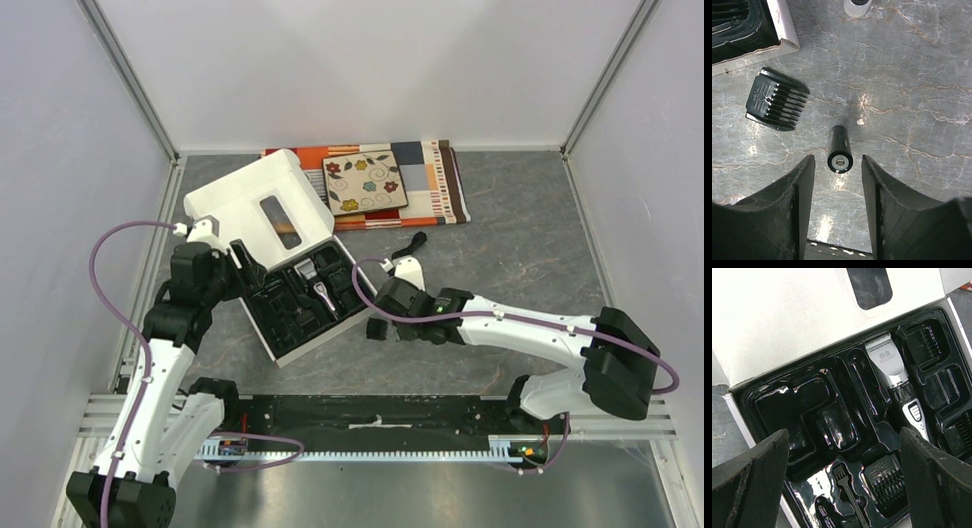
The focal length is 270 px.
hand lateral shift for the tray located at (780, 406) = left by 2.7 inches
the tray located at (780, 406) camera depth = 11.3 inches
